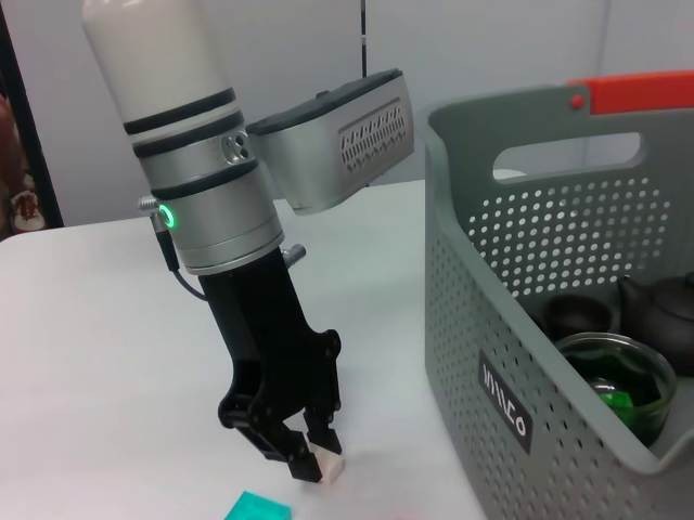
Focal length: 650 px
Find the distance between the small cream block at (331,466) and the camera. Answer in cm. Estimated at 41 cm.
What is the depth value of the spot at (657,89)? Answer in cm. The spot at (657,89) sits about 45 cm away.
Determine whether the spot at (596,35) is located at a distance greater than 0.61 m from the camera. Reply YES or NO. YES
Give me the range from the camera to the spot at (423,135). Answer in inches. Roughly 14 in from the viewpoint.
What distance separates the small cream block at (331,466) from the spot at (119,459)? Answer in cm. ~14 cm
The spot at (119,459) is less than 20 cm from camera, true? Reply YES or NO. NO
